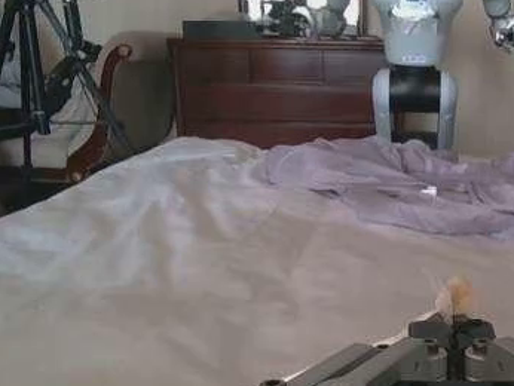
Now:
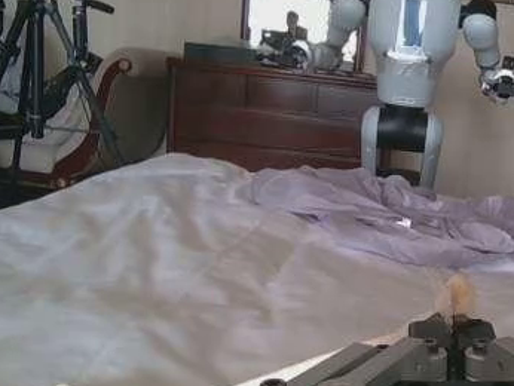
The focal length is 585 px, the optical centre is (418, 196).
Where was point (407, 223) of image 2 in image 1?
[433, 191]
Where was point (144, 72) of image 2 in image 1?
[145, 55]
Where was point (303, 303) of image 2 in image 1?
[332, 290]
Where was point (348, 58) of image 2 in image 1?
[351, 22]
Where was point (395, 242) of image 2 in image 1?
[422, 213]
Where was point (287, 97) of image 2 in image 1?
[293, 67]
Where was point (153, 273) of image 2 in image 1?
[171, 271]
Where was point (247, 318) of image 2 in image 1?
[273, 313]
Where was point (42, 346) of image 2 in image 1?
[56, 367]
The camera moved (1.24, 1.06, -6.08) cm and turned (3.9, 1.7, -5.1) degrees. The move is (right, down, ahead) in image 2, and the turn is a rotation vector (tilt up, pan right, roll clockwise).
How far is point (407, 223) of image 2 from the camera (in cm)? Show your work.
In image 1: (433, 191)
Lens distortion: small
With the camera's turn undone = (433, 191) rotated by (-3.9, -1.7, 5.1) degrees = (414, 231)
Shift in y = 231 - 223 = 8 px, too small to triangulate
Estimated depth ≈ 100.0 cm
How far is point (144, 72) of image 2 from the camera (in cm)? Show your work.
In image 1: (145, 55)
Lens distortion: small
With the camera's turn undone = (145, 55) rotated by (-3.9, -1.7, 5.1) degrees = (140, 71)
Shift in x = 140 - 144 = -4 px, too small to triangulate
Estimated depth ≈ 278.5 cm
